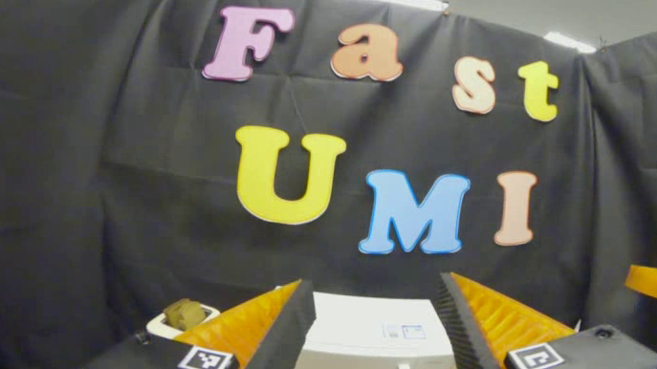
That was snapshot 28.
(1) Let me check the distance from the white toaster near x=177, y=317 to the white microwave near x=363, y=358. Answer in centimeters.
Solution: 45.1 centimeters
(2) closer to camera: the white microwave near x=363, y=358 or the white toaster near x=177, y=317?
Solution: the white microwave
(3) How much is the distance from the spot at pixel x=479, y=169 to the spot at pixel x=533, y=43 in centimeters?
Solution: 71.3 centimeters
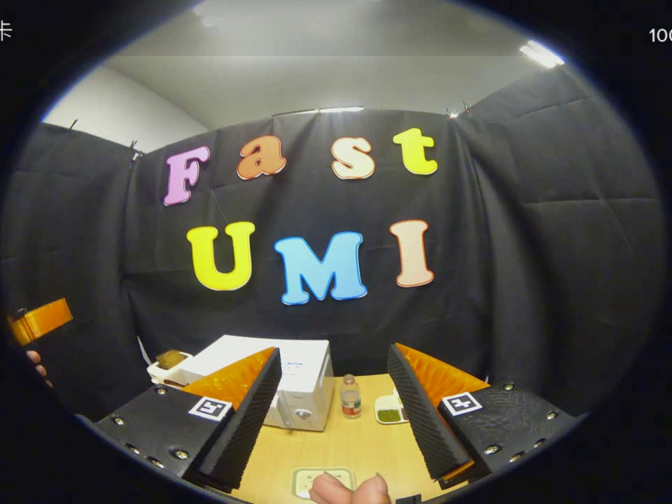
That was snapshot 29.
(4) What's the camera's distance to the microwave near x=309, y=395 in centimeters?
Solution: 41.5 centimeters
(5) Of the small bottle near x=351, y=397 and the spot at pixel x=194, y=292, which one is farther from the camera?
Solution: the spot at pixel x=194, y=292
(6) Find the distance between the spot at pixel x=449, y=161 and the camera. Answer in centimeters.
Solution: 84.9 centimeters
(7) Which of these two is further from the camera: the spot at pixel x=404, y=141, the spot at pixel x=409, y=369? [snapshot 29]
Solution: the spot at pixel x=404, y=141
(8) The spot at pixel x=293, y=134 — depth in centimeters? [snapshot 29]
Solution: 84.1 centimeters
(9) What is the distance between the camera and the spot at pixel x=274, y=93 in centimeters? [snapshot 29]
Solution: 172.6 centimeters
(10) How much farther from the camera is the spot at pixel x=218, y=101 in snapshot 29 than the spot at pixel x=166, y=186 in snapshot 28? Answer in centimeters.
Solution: 69.0 centimeters
